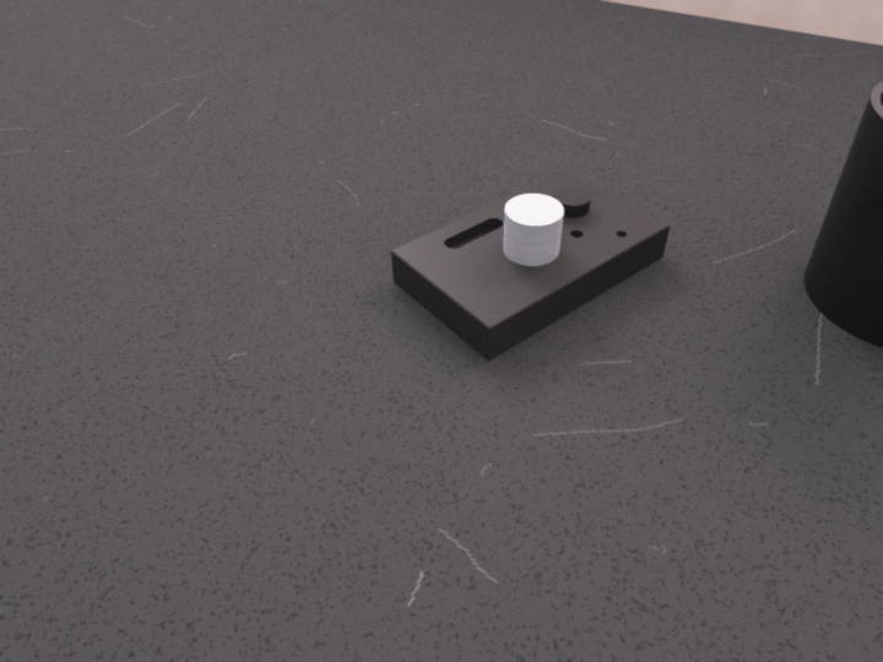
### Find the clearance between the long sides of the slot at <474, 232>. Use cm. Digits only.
0.8

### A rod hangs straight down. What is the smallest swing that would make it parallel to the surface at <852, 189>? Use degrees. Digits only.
2

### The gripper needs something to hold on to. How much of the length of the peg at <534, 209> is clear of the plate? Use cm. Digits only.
1.9

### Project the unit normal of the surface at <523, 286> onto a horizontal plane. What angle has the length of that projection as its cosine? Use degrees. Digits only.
90

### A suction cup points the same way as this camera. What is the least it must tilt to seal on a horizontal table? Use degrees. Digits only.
47

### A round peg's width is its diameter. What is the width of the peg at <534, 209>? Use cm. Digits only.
2.3

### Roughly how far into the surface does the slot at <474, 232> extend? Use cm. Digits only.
0.5

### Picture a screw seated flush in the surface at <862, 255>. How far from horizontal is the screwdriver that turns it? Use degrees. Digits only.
2

